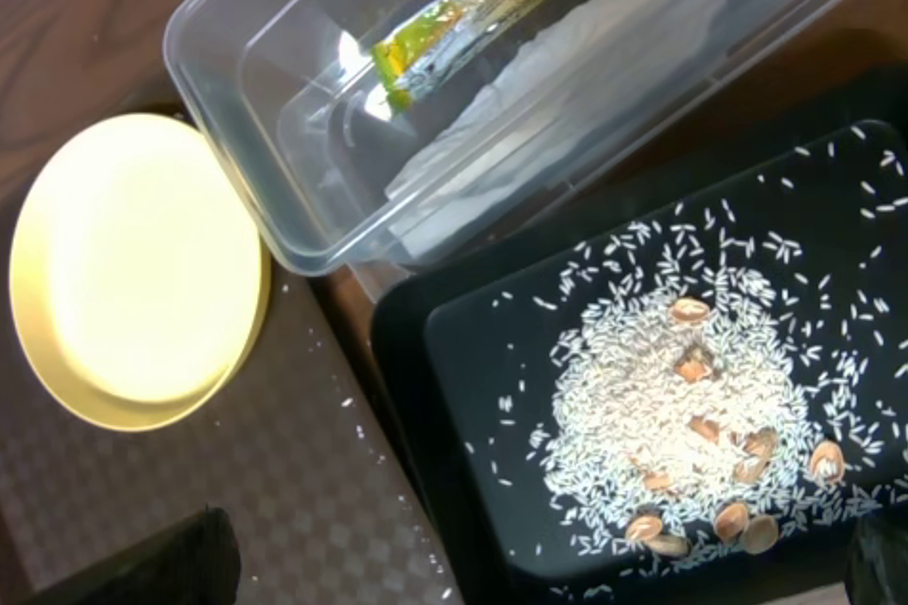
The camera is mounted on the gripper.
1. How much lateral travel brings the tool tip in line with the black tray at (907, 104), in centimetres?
15.8 cm right
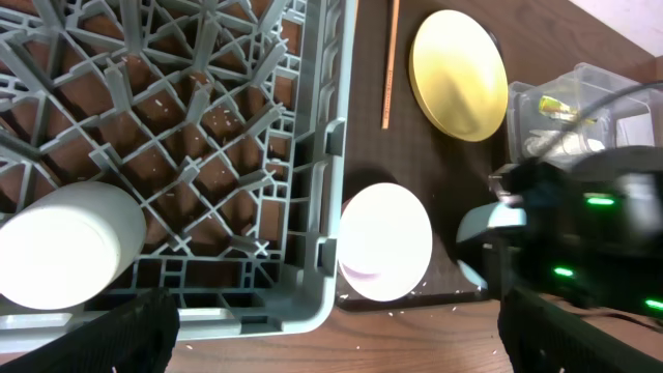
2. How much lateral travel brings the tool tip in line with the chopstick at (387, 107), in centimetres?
6.6 cm right
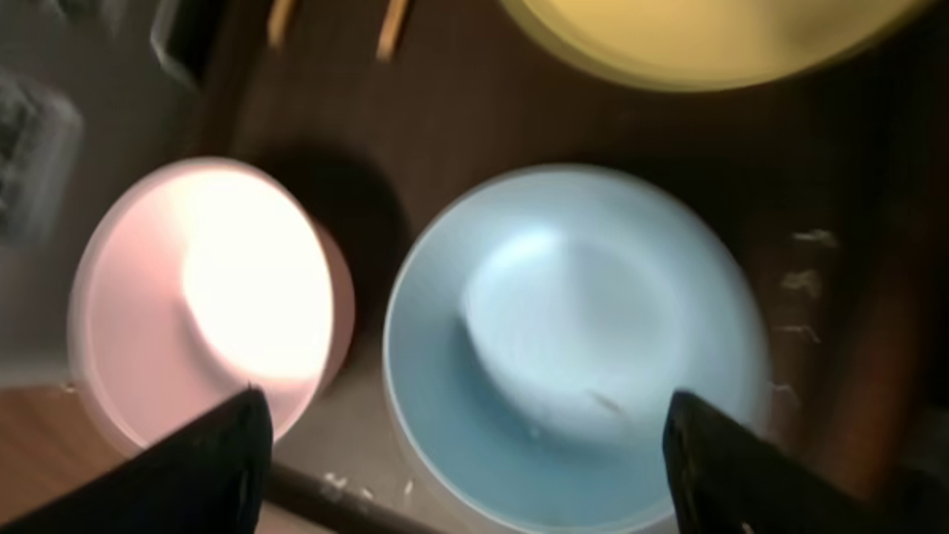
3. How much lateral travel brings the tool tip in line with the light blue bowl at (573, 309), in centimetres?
4.6 cm right
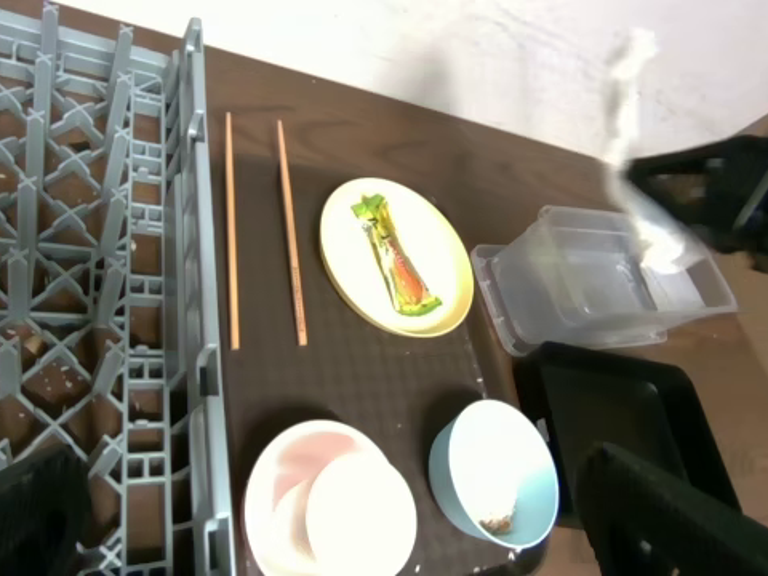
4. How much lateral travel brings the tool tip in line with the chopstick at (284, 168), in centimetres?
4.2 cm left
